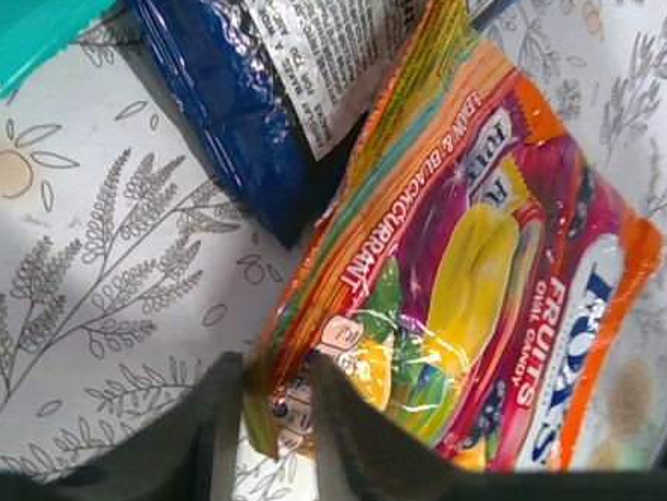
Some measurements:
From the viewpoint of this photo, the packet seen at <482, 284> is 0.175 m away.
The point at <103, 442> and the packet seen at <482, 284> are 0.113 m apart.
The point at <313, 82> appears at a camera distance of 0.146 m.
